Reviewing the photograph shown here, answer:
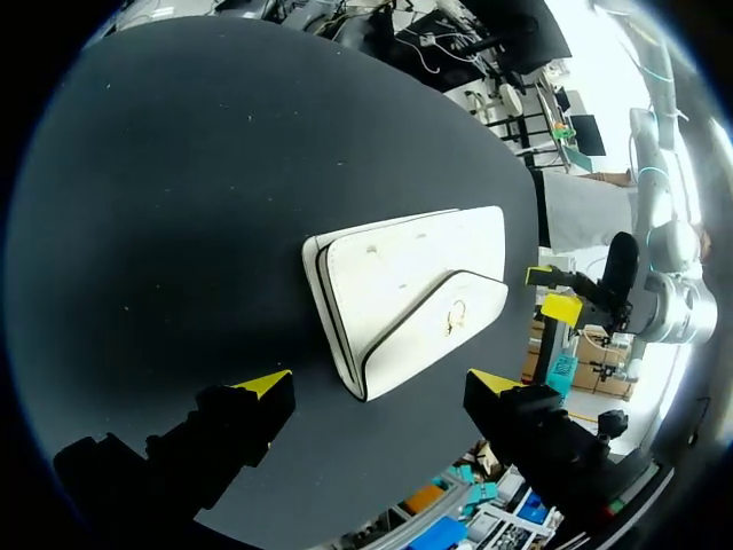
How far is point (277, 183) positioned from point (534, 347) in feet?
10.916

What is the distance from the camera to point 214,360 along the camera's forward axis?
14.0 cm

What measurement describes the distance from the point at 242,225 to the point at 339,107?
13.8cm

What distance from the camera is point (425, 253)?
18.1 cm

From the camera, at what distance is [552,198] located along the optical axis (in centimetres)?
81.9

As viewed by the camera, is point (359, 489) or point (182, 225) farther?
point (359, 489)

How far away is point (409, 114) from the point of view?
229 mm

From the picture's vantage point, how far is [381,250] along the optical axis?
15.7 cm

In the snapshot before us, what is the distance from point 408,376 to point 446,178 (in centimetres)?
23.6

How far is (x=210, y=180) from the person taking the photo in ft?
0.413

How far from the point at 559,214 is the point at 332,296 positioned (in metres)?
1.109

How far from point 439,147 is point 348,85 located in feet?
0.457

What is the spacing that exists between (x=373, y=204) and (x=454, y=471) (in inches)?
91.08

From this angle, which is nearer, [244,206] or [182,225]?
[182,225]

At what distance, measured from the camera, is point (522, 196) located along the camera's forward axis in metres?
0.469

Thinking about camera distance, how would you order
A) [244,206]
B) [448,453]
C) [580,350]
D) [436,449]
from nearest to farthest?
[244,206], [436,449], [448,453], [580,350]

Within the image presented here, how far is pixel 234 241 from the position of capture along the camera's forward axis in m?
0.144

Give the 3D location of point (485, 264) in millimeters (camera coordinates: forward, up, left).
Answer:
(231, 21, -110)

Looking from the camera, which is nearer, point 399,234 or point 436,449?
point 399,234

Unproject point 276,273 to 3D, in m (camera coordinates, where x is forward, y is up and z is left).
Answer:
(0.166, 0.008, 0.074)

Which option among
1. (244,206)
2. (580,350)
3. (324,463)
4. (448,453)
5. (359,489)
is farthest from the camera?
(580,350)

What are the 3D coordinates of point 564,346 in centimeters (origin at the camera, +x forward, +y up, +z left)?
(128.7, -43.8, -131.1)

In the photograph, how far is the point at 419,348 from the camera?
190mm
